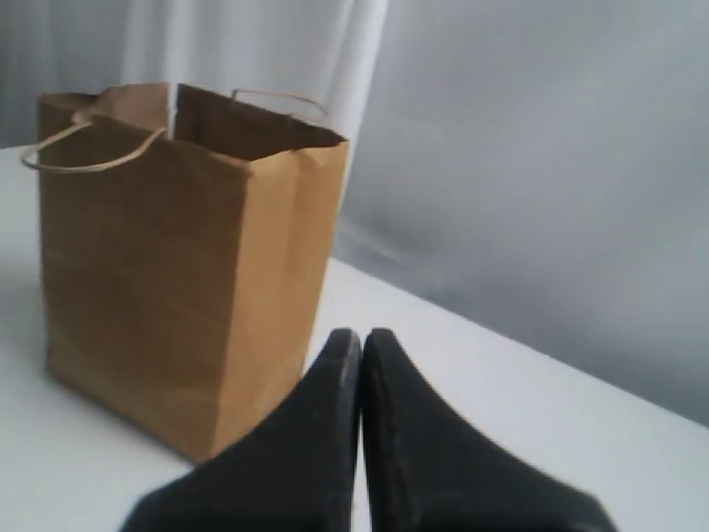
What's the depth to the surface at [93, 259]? That's 45.9cm.
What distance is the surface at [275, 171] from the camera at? The surface at [275, 171] sits about 39.2cm away.
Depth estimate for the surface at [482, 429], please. About 57.8cm from the camera.
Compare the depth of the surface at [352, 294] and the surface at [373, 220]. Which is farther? The more distant is the surface at [373, 220].
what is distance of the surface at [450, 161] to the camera Roughly 86.8cm.
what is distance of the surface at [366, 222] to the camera 99.8cm, roughly.
